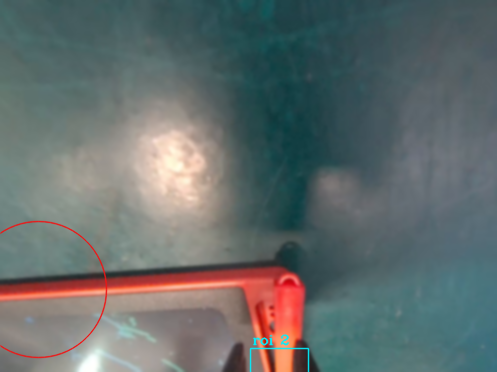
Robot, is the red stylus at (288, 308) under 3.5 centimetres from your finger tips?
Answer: Yes
